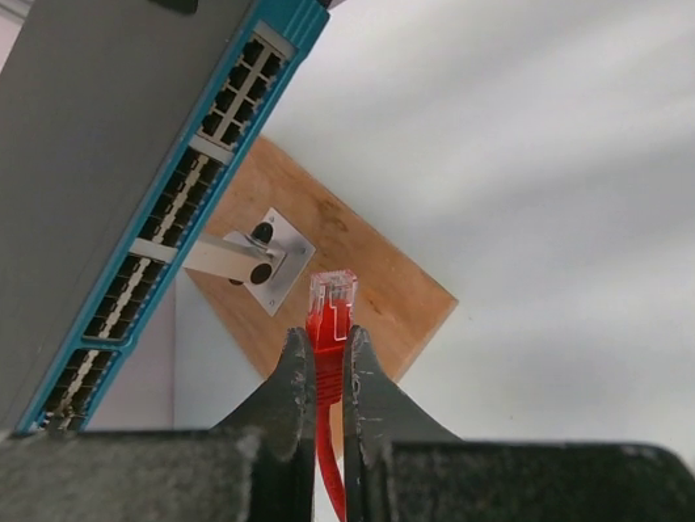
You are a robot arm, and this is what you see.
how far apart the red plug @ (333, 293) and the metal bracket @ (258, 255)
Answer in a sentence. The real-world distance between the red plug @ (333, 293) and the metal bracket @ (258, 255) is approximately 414 millimetres.
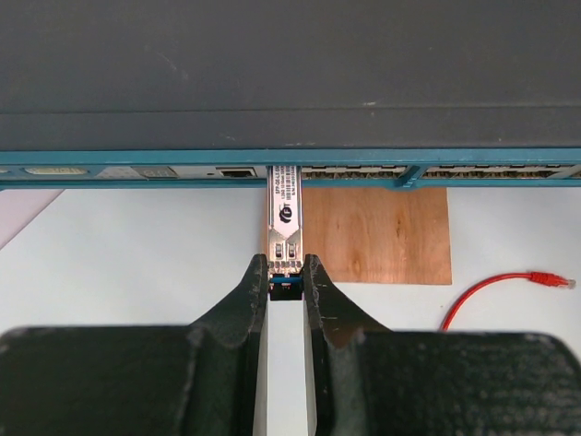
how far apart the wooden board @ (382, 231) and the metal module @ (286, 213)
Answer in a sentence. The real-world distance between the wooden board @ (382, 231) and the metal module @ (286, 213) is approximately 310 millimetres.
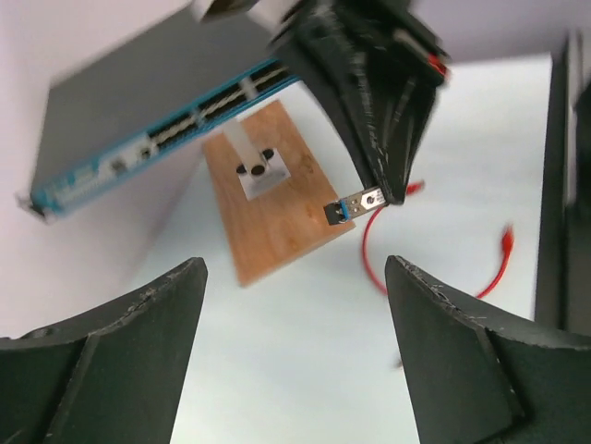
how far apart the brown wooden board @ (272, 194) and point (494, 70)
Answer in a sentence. The real-world distance between the brown wooden board @ (272, 194) and point (494, 70) is approximately 494 millimetres.
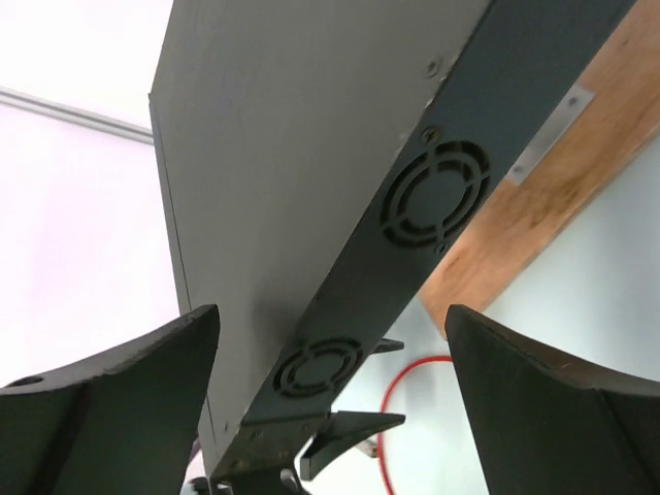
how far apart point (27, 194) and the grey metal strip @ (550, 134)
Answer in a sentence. The real-world distance between point (27, 194) and the grey metal strip @ (550, 134) is approximately 987 millimetres.
